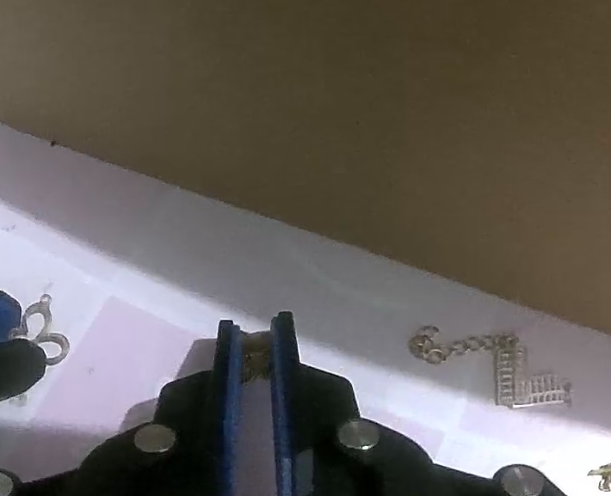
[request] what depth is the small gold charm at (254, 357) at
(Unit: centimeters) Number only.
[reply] 13.0
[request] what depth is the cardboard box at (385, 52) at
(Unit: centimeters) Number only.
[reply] 8.6
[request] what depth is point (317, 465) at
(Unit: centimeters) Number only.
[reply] 8.0
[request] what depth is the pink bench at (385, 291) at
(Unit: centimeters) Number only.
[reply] 14.2
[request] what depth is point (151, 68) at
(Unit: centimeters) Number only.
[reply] 11.6
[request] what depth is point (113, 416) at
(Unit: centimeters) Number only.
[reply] 12.4
